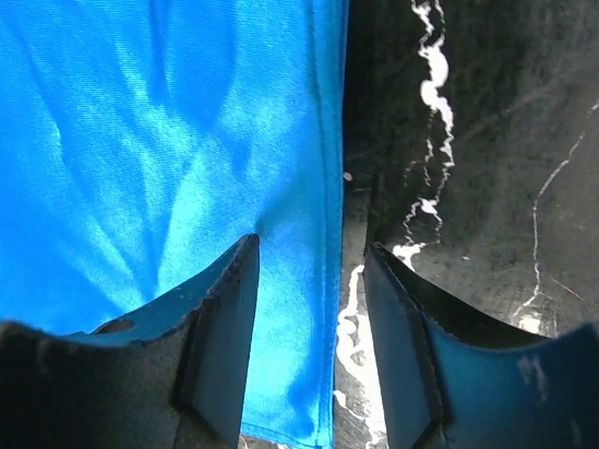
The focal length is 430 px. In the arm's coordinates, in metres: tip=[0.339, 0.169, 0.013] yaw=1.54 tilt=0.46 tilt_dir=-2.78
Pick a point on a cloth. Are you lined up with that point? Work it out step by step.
Cloth: pixel (151, 75)
Where the gripper would land: (307, 249)
Offset right in the image ≈ -0.049 m
Offset up in the image ≈ 0.059 m
Image right, in the arm's axes = (cos(yaw), sin(yaw)) = (cos(1.54), sin(1.54)) = (0.031, 1.000)
Image up, in the arm's axes = (-sin(yaw), cos(yaw)) = (-1.000, 0.031)
Move = offset right * image right + offset up * image up = -0.049 * (0.031, 1.000) + 0.059 * (-1.000, 0.031) = (-0.061, -0.047) m
Target = tip + move = (0.339, 0.169) + (-0.061, -0.047) = (0.278, 0.122) m
Length of the move = sqrt((-0.061)^2 + (-0.047)^2) = 0.077 m
Lined up (within 0.02 m)? 0.077 >= 0.02, so no
